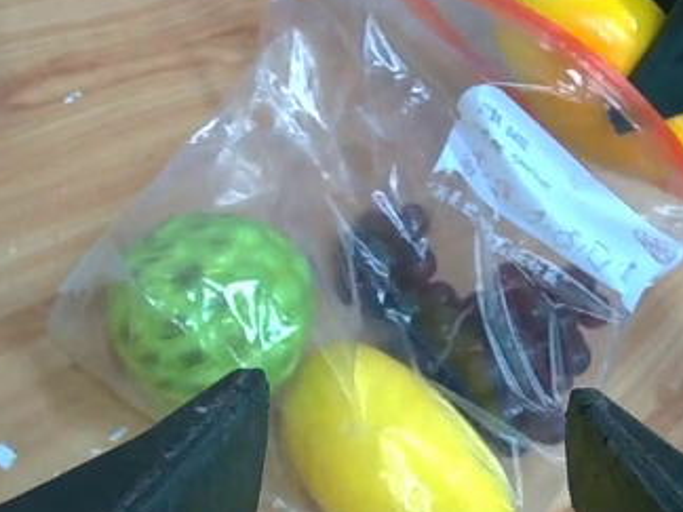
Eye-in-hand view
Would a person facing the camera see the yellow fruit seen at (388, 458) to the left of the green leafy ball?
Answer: yes
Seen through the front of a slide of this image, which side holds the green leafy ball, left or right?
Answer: left
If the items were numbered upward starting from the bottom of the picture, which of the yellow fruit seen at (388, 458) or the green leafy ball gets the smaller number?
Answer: the yellow fruit
